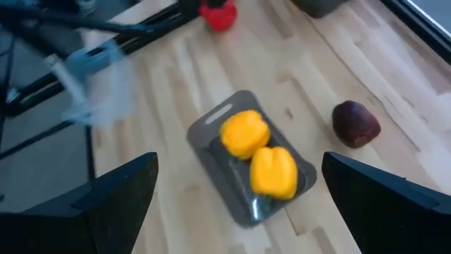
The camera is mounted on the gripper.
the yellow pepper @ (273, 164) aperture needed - 70 mm
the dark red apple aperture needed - 77 mm
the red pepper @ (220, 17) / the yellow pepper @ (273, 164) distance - 382 mm
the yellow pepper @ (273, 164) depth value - 347 mm
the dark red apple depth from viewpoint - 353 mm
